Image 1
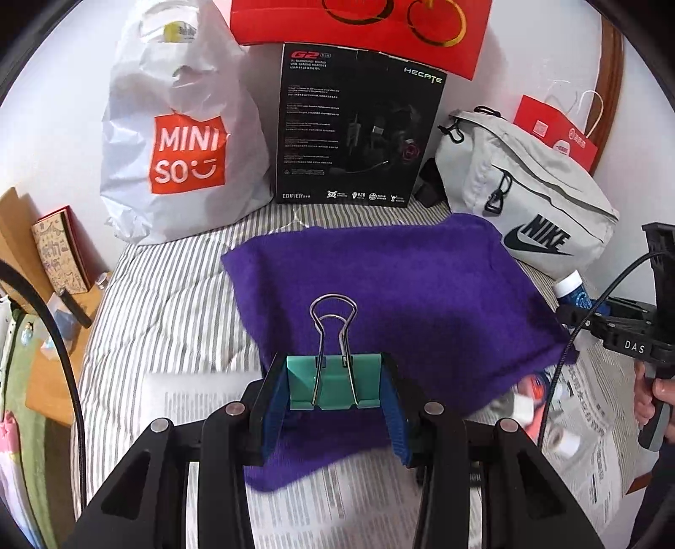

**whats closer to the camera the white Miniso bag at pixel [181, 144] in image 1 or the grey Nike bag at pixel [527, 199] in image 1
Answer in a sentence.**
Between the grey Nike bag at pixel [527, 199] in image 1 and the white Miniso bag at pixel [181, 144] in image 1, the nearer to the camera turns out to be the white Miniso bag.

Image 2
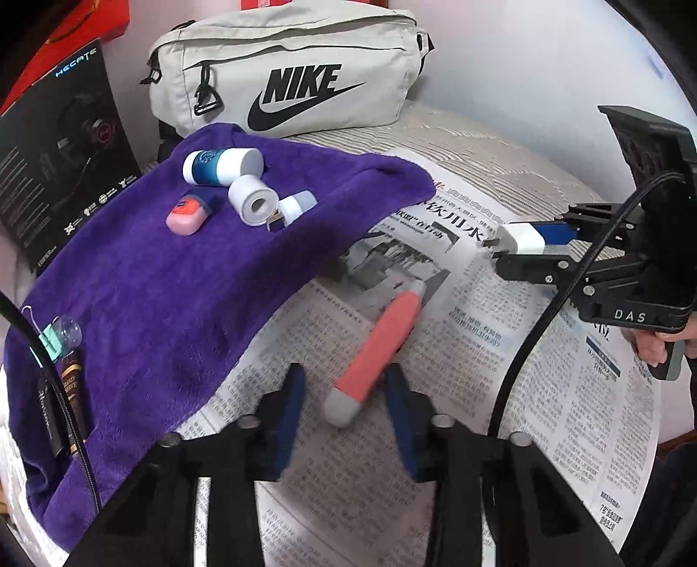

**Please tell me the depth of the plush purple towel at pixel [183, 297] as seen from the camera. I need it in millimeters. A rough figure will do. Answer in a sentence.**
The estimated depth of the plush purple towel at pixel [183, 297] from the camera is 147 millimeters.

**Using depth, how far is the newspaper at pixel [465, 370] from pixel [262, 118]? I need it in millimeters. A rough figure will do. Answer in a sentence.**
Taking depth into account, the newspaper at pixel [465, 370] and pixel [262, 118] are 310 millimeters apart.

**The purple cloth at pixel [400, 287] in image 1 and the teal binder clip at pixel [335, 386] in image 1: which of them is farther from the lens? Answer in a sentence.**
Of the pair the purple cloth at pixel [400, 287] in image 1 and the teal binder clip at pixel [335, 386] in image 1, the one farther out is the purple cloth.

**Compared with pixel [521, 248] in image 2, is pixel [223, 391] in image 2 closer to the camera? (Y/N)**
Y.

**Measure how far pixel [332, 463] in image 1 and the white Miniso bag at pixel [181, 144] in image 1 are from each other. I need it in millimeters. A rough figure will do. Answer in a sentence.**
The estimated distance from the white Miniso bag at pixel [181, 144] in image 1 to pixel [332, 463] in image 1 is 309 millimeters.

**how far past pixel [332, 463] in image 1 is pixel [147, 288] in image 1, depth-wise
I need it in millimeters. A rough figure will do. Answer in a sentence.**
Subtracting the depth of pixel [332, 463] in image 1 from that of pixel [147, 288] in image 1 gives 79 millimeters.

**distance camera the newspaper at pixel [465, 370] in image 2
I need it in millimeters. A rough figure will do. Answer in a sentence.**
The depth of the newspaper at pixel [465, 370] in image 2 is 124 millimeters.

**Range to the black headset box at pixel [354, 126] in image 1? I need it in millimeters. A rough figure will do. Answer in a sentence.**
The distance between the camera and the black headset box at pixel [354, 126] in image 1 comes out to 281 millimeters.

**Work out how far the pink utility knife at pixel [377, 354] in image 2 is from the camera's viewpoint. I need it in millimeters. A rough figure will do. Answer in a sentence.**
From the lens, the pink utility knife at pixel [377, 354] in image 2 is about 121 millimeters away.

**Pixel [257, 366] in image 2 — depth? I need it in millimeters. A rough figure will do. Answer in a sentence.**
From the lens, pixel [257, 366] in image 2 is about 129 millimeters away.

